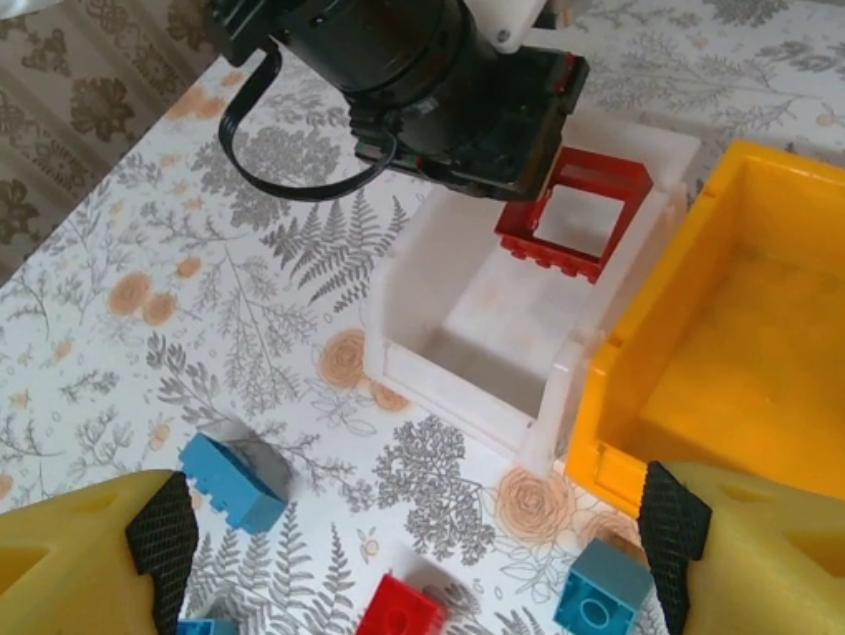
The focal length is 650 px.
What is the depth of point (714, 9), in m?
0.47
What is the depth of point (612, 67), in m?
0.48
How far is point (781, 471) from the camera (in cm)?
30.1
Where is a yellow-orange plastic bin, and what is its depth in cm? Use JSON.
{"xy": [771, 353], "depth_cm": 33.0}
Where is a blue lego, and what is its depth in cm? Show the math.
Location: (608, 586)
Edge pixels: (567, 580), (635, 611)
Size in the image = sqrt((635 - 567)^2 + (611 - 580)^2) = 75 px
Physical size ≈ 3.1 cm
Distance from the camera = focal length * physical size / size in the image = 650 * 3.1 / 75 = 26.9 cm
